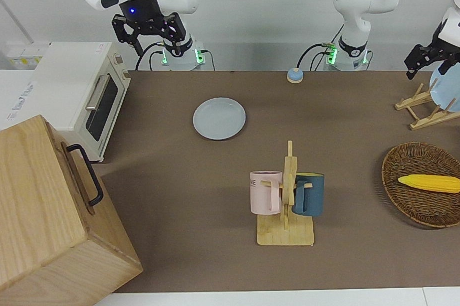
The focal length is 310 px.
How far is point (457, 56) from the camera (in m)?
0.760
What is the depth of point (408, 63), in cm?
73.9
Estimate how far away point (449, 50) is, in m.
0.672
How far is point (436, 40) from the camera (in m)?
0.682
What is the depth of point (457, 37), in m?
0.593
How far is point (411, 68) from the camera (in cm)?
73.2
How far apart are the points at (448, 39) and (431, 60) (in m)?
0.118
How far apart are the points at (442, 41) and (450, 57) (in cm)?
7.2
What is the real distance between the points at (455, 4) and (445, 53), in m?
0.134
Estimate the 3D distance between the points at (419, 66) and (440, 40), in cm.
7.9
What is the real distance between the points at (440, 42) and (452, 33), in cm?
8.1
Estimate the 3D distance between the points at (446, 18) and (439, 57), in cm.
11.2
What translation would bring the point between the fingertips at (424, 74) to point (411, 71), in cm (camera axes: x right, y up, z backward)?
-5.2, 0.1, 3.8
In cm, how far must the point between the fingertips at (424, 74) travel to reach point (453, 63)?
6.8
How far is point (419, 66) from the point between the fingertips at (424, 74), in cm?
7.3
